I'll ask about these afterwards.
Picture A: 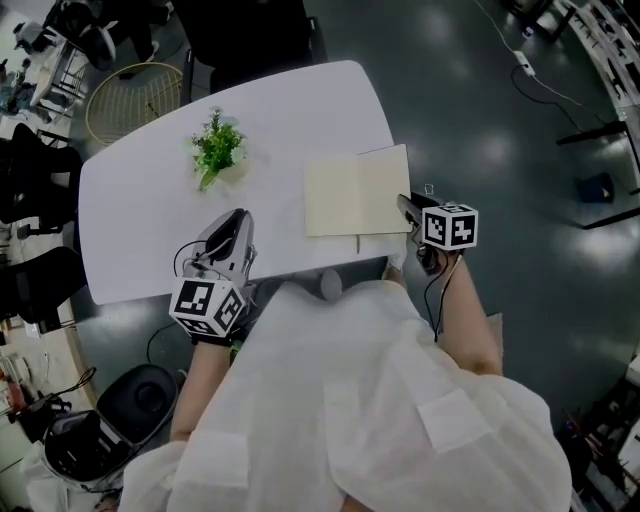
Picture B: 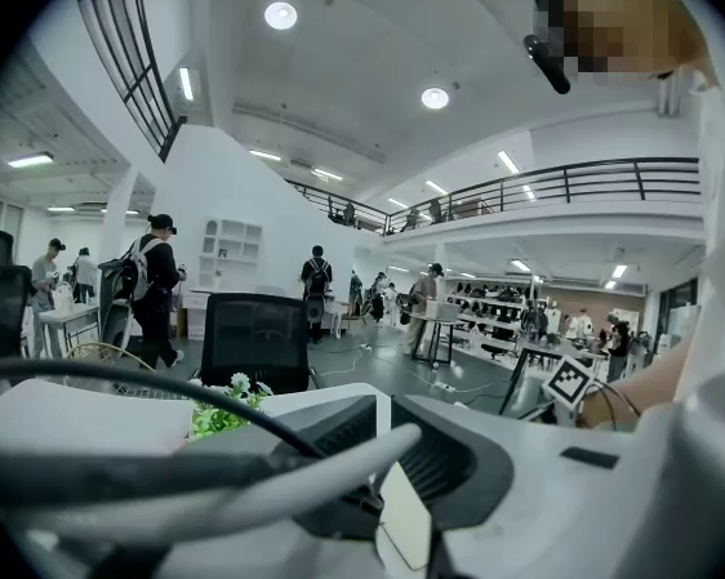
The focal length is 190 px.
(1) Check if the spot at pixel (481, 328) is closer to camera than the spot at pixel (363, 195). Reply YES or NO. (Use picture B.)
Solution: YES.
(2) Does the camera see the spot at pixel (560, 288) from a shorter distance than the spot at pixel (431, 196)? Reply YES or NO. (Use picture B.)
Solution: YES.
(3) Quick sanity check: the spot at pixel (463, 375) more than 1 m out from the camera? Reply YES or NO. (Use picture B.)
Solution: YES.
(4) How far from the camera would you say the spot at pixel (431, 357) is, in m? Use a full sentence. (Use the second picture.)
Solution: The depth of the spot at pixel (431, 357) is 2.82 m.
